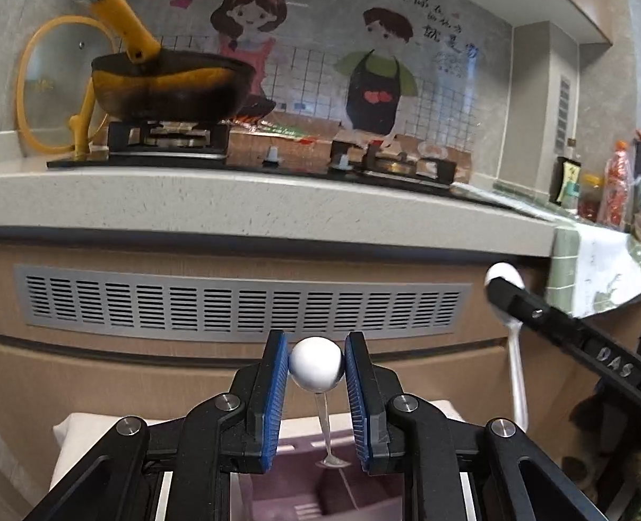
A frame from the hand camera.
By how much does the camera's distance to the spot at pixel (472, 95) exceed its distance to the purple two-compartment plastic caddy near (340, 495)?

0.649 metres

